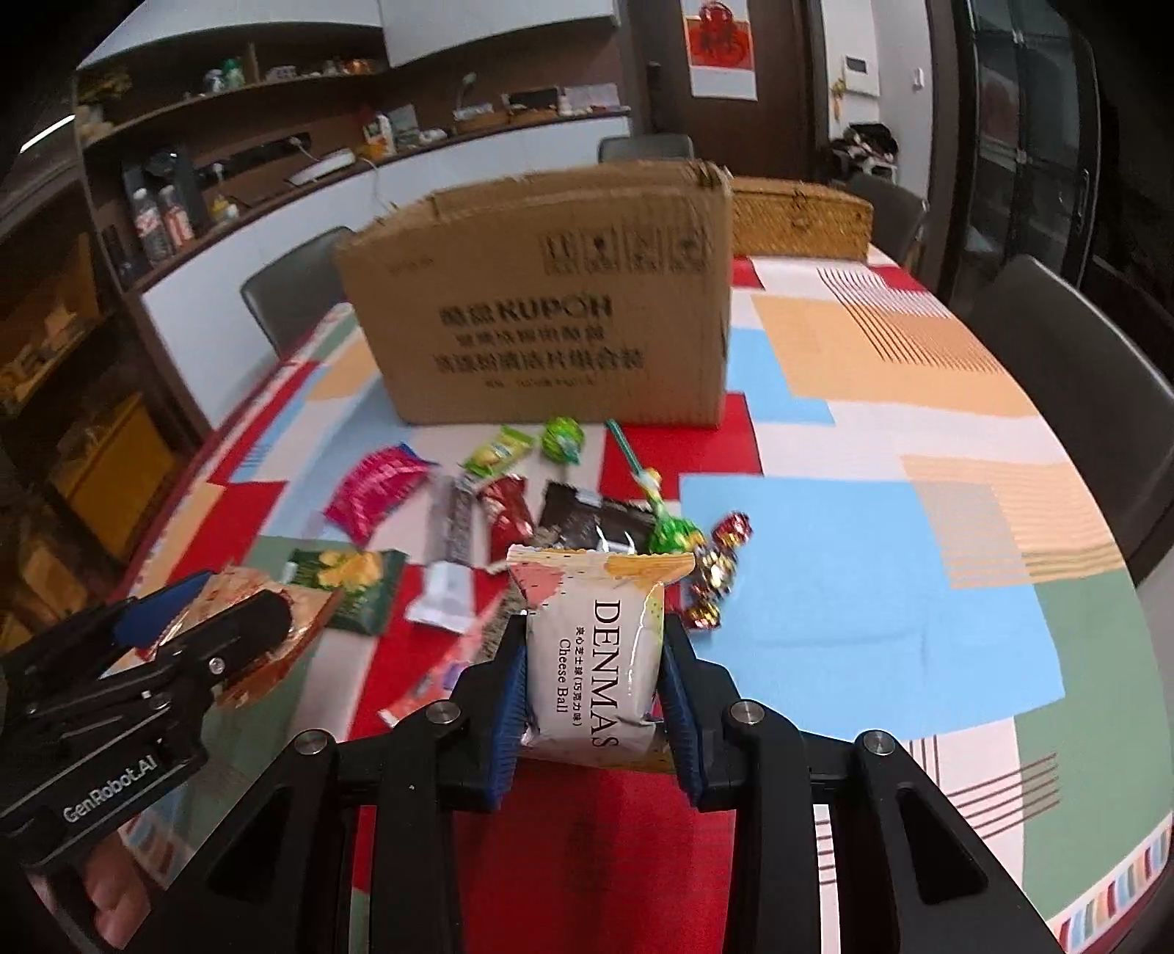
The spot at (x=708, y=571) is 18 mm above the table.
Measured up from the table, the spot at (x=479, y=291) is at 103 mm.
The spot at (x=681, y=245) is 123 mm above the table.
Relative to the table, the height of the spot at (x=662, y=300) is 91 mm.
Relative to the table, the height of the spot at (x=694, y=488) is 0 mm.
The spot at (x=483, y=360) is 56 mm above the table.
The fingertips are 66 mm off the table.
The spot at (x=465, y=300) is 99 mm above the table.
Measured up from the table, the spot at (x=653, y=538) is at 17 mm.
